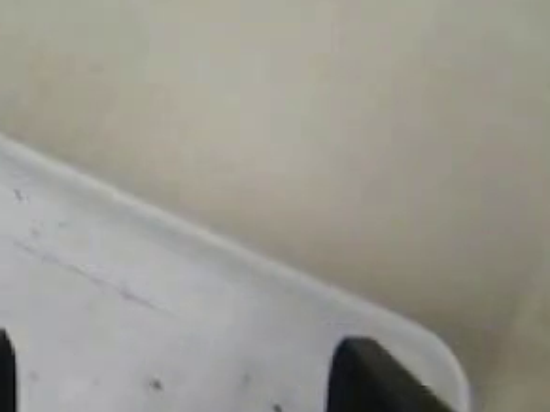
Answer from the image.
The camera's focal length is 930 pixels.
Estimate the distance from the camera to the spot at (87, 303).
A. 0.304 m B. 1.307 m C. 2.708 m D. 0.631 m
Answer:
A
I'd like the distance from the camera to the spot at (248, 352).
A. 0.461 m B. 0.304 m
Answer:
B
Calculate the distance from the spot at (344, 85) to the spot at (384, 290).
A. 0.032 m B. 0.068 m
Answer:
B
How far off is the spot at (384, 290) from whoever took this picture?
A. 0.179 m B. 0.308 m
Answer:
B
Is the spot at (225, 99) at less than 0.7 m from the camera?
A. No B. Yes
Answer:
B
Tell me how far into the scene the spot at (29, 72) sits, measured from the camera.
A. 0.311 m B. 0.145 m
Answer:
A
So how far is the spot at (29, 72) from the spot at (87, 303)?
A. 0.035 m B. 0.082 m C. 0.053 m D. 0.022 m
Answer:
B
